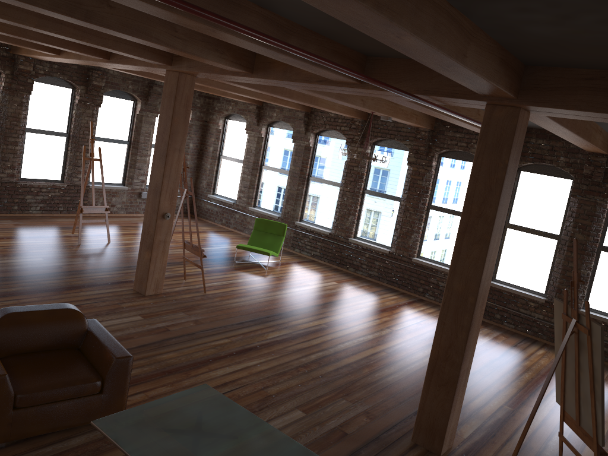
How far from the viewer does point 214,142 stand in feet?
44.2

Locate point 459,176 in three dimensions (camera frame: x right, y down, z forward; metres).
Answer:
(2.87, -0.50, 9.69)

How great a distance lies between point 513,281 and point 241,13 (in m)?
7.23

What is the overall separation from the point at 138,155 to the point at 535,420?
9828 mm

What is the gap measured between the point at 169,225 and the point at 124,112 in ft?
18.7

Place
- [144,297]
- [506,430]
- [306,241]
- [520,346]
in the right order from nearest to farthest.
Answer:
[506,430], [144,297], [520,346], [306,241]

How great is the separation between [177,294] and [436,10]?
5.87 meters

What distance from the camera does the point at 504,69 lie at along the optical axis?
3782mm

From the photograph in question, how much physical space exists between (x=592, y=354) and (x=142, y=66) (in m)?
6.24

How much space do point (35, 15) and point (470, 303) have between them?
5.09 m

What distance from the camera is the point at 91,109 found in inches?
439

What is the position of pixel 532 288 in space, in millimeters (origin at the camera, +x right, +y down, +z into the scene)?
(3851, 1433, 8850)

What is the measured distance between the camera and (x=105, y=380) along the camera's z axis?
4.11 metres

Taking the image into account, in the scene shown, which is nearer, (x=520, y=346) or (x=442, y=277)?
(x=520, y=346)

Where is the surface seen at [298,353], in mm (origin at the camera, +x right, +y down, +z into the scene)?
(-67, 1791, 6284)

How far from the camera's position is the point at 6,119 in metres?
9.92

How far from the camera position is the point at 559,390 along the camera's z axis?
459 centimetres

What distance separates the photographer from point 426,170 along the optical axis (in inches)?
390

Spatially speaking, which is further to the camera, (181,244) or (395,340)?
(181,244)

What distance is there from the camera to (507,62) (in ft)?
12.5

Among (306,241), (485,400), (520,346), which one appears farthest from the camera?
(306,241)

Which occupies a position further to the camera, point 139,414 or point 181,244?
point 181,244

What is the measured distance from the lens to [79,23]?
4.48 m
